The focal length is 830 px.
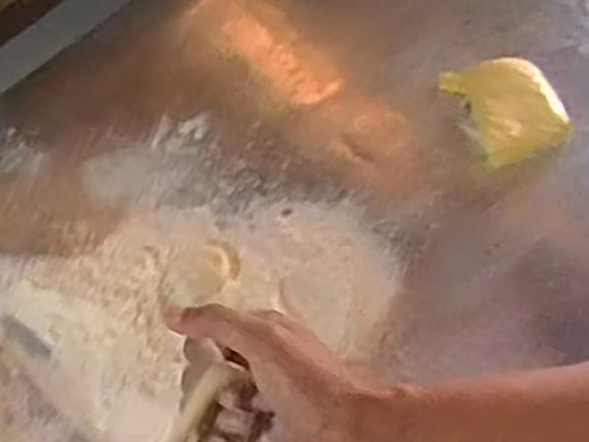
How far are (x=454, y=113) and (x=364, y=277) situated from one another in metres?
0.206

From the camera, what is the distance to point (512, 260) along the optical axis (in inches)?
29.40

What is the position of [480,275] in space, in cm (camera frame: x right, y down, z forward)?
(16.7, 4.9, 74.1)

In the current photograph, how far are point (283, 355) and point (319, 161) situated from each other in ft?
1.155

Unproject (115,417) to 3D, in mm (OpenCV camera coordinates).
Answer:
(-142, 156, 664)

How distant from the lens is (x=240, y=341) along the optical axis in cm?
47.2

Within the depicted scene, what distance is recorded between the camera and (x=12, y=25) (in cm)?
196.8

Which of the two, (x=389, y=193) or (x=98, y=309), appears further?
(x=389, y=193)

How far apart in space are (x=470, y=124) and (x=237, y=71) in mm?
265

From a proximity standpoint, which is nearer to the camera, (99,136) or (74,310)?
(74,310)

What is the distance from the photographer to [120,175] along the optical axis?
78.0 cm

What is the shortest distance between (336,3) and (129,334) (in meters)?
0.426

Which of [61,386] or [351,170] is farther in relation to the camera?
[351,170]

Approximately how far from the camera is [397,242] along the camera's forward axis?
2.468 ft

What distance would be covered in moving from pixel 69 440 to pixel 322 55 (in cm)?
47.9

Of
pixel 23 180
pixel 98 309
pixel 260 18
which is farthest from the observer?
pixel 260 18

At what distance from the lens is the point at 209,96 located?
912 mm

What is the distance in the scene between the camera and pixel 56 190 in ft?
2.526

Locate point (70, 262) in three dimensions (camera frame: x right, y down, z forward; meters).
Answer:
(-0.192, 0.036, 0.720)

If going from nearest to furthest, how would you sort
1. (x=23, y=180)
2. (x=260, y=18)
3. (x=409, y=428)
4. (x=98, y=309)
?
1. (x=409, y=428)
2. (x=98, y=309)
3. (x=23, y=180)
4. (x=260, y=18)

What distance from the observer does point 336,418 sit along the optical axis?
1.510 feet

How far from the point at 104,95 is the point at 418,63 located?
338mm

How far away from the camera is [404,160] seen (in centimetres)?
80.1
